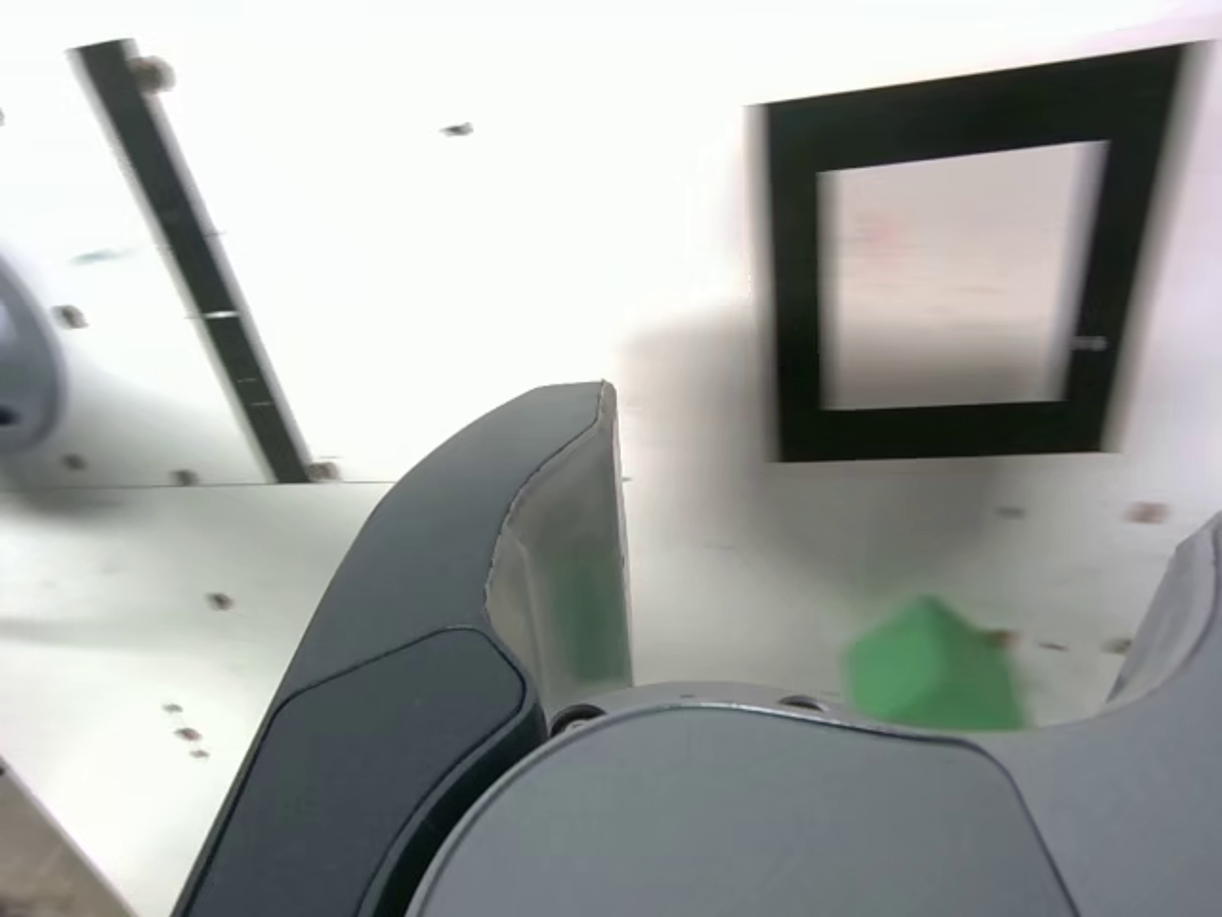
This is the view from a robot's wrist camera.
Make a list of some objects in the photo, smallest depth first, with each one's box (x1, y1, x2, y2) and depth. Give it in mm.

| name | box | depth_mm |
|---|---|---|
| black square frame | [764, 46, 1193, 462] | 172 |
| black strip | [74, 40, 309, 483] | 224 |
| green block | [844, 596, 1023, 730] | 235 |

